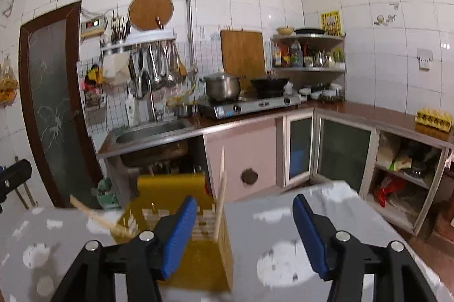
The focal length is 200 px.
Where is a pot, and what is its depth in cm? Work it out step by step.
Pixel: (222, 87)
Opposite edges: (206, 88), (240, 85)
Apparent size = √((240 − 206)² + (88 − 85)²) = 34 px
Actual size ≈ 23.3 cm
Distance from the camera = focal length × actual size / apparent size = 200 × 23.3 / 34 = 137.1 cm
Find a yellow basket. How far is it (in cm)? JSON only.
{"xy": [206, 262], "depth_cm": 21.1}
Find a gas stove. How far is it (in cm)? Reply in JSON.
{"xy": [245, 104], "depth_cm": 125.9}
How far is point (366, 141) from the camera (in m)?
1.138
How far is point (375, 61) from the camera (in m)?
1.372
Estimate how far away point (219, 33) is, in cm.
151.3
